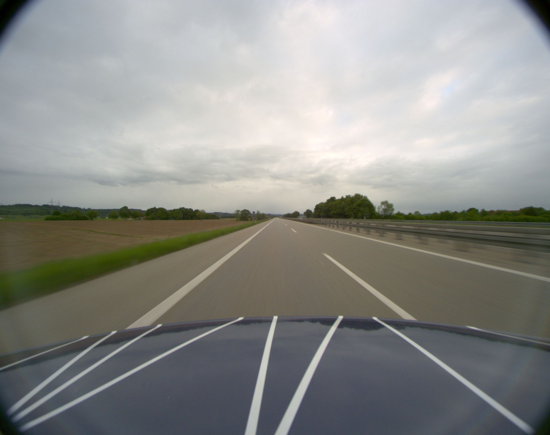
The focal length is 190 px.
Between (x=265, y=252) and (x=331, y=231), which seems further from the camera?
(x=331, y=231)

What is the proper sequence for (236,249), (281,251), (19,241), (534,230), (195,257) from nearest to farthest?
(195,257) < (281,251) < (236,249) < (534,230) < (19,241)

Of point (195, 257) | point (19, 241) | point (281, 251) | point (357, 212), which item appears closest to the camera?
point (195, 257)

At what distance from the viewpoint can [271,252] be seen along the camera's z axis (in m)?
9.33

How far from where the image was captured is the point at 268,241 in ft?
42.7

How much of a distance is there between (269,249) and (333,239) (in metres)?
5.75

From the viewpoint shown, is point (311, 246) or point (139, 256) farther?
point (311, 246)

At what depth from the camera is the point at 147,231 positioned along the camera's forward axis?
4944cm

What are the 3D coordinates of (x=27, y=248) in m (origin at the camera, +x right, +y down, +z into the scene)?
(-28.05, 3.26, 21.78)

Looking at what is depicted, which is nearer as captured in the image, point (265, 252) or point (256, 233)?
point (265, 252)

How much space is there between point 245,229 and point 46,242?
27.5 meters

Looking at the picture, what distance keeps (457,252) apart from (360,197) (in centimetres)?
6678

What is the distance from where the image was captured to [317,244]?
11.5 m

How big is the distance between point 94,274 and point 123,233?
4657cm

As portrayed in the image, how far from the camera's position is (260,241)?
44.1 ft

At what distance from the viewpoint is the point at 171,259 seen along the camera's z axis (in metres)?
8.32

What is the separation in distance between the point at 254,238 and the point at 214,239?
127 inches

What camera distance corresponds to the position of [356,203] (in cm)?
6310

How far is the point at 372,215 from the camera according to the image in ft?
202

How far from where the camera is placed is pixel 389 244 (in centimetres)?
1056

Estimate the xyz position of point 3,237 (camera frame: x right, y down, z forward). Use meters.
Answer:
(-44.10, 2.91, 31.27)

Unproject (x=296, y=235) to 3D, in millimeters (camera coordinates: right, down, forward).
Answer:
(1764, 1405, 16835)

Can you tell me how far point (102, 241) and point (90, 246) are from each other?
19.9ft
